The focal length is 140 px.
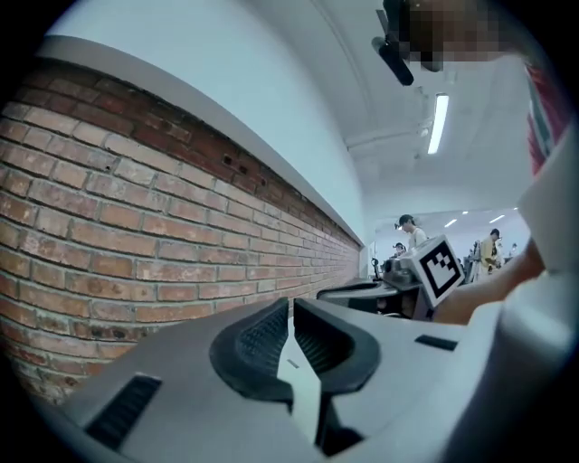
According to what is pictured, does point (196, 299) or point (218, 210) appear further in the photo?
point (218, 210)

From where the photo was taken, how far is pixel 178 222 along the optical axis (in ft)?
1.08

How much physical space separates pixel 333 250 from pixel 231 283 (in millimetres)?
1154

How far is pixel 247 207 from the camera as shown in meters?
0.54

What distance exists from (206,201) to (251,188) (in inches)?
8.13

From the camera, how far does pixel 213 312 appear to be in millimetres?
384

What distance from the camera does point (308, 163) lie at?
0.71m

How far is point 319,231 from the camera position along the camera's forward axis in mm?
1120

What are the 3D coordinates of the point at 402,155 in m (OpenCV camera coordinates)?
(2.378, -1.640, 2.167)

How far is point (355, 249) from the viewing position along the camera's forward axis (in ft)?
8.51

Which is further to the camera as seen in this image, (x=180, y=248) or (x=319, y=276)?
(x=319, y=276)

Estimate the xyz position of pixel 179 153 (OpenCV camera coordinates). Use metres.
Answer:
(-0.341, -0.247, 0.321)

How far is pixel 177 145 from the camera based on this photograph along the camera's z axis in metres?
0.31

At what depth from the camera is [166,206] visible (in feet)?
0.99

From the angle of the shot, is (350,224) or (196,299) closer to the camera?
(196,299)

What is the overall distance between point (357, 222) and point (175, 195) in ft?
7.38

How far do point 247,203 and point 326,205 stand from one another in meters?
0.62
